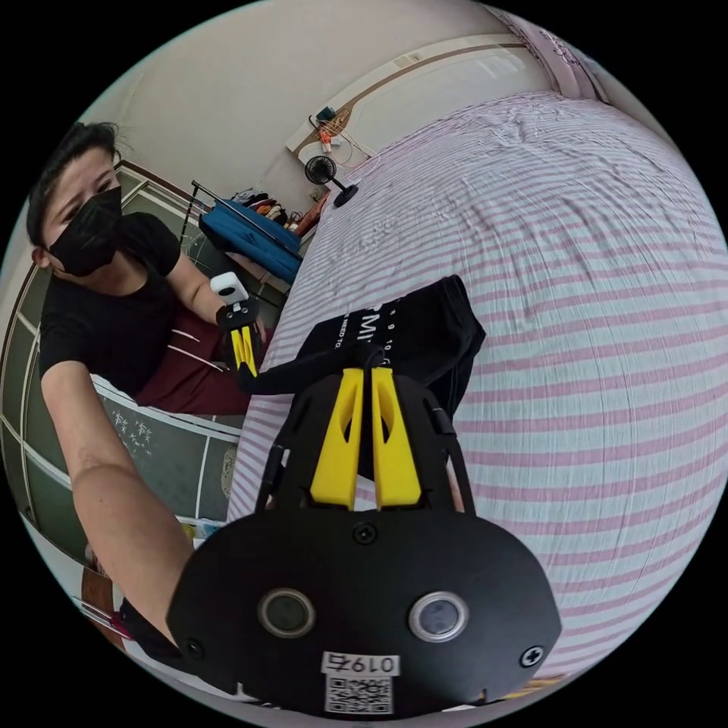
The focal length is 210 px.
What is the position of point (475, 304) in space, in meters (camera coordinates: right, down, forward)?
(0.188, -0.113, 0.331)

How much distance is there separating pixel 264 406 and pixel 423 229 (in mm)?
793

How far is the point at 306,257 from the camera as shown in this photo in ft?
3.68

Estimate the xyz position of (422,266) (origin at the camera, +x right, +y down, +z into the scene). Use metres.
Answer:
(0.134, -0.244, 0.460)

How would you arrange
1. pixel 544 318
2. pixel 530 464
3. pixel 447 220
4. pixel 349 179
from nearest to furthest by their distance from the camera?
pixel 530 464 → pixel 544 318 → pixel 447 220 → pixel 349 179

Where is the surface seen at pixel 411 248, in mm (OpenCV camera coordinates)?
(124, -334, 525)

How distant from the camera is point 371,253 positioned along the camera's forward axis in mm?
661

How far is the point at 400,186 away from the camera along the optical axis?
2.425 feet

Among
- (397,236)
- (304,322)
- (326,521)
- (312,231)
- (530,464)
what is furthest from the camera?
(312,231)

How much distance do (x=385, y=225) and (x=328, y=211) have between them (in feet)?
3.03

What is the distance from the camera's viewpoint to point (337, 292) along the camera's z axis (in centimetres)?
69.4

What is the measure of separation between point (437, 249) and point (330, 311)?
376 mm

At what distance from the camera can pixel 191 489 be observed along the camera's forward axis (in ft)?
4.84

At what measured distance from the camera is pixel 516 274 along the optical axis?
29.0cm

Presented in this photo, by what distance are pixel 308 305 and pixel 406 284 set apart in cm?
48.0

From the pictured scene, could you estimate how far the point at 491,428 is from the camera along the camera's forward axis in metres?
0.25

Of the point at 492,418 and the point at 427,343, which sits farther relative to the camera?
the point at 427,343

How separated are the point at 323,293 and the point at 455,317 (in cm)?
58.6

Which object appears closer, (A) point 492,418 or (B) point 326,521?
(B) point 326,521

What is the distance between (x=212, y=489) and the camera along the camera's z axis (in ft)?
5.40

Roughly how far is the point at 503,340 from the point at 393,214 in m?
0.68

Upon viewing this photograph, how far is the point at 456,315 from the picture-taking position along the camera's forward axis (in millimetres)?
317

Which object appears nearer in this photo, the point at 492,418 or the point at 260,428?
the point at 492,418
